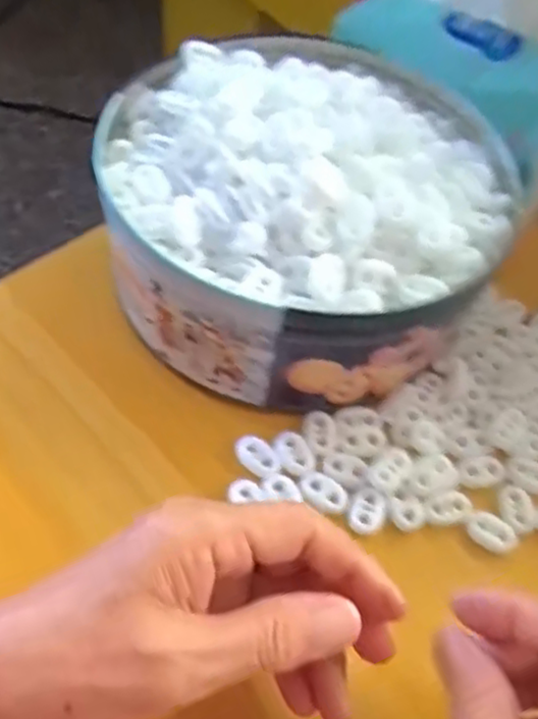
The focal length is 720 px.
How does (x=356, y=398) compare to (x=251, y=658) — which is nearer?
(x=251, y=658)

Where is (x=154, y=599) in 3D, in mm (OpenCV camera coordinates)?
(-35, 73, 215)

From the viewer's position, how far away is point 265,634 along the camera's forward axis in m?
0.218

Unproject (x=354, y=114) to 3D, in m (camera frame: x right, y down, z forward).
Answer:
(0.040, -0.114, 0.344)

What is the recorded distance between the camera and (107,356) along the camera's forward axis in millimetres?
359

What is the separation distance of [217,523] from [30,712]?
0.254 ft

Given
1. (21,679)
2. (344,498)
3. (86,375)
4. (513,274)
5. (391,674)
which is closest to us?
(21,679)

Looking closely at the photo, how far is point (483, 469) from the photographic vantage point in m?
0.335

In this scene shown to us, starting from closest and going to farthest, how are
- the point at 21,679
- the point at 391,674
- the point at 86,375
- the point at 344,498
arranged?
the point at 21,679, the point at 391,674, the point at 344,498, the point at 86,375

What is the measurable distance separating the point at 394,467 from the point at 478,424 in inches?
2.15

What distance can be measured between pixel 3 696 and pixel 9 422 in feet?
0.545

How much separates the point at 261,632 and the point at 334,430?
0.137 meters

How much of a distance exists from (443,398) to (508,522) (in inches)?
2.65

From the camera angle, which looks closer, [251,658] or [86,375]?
[251,658]

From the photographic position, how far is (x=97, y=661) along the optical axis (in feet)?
0.671

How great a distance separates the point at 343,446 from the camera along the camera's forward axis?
13.28 inches

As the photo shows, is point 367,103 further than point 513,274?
No

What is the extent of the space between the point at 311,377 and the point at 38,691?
0.572 feet

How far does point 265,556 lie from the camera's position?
235 mm

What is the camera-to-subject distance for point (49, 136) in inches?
47.91

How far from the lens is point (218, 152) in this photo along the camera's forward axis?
13.10 inches

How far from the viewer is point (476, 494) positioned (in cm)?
33.8

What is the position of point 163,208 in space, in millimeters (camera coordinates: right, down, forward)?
(-46, -65, 316)
